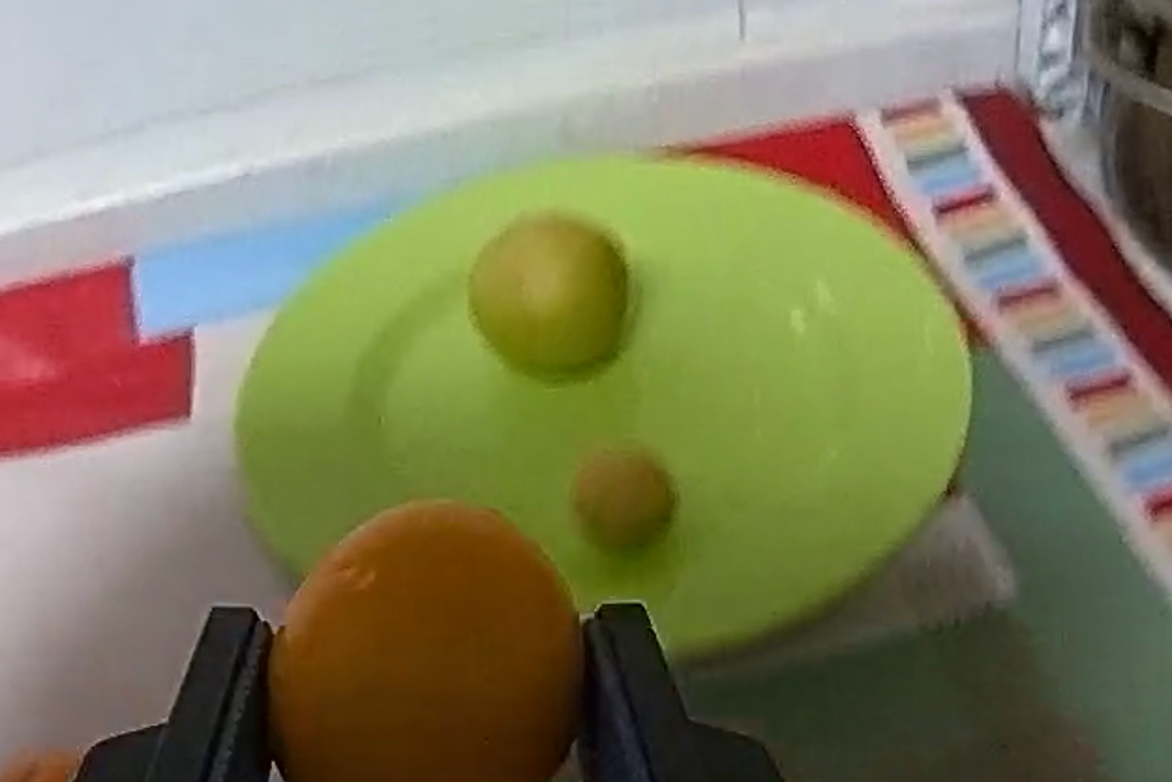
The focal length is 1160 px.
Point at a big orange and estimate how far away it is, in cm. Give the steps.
Location: (432, 640)
Opposite edges: (269, 679), (580, 679)
Apparent size = 580 - 269 = 311 px
Physical size ≈ 3.0 cm
Depth = focal length * physical size / apparent size = 1160 * 3.0 / 311 = 11.2 cm
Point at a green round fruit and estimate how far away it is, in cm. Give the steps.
Location: (548, 284)
Opposite edges: (467, 295), (631, 295)
Apparent size = 631 - 467 = 164 px
Physical size ≈ 4.9 cm
Depth = focal length * physical size / apparent size = 1160 * 4.9 / 164 = 34.7 cm
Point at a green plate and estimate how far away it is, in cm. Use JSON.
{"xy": [797, 360], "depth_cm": 34.2}
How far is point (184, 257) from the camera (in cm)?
43.0
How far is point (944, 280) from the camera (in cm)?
36.6
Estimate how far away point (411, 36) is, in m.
0.42
